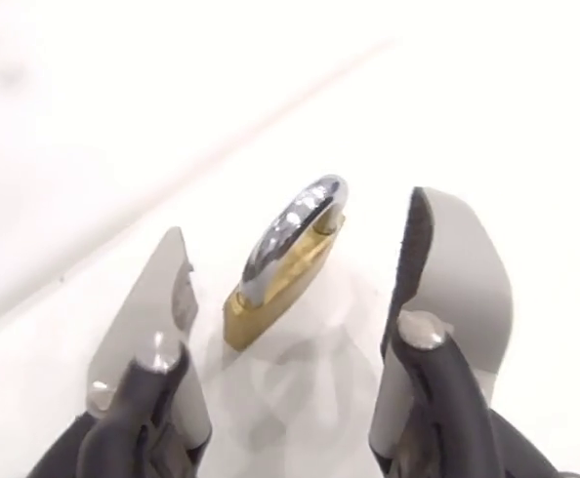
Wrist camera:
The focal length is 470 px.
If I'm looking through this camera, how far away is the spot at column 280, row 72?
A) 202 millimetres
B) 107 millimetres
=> A
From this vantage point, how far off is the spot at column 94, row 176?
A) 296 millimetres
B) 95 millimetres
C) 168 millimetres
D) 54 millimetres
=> C
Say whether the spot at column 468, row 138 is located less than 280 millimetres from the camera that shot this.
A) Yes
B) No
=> A
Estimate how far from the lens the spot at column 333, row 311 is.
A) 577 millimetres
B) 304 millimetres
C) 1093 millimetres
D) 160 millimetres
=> D
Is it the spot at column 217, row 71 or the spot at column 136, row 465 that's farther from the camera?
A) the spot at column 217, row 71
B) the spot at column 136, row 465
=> A
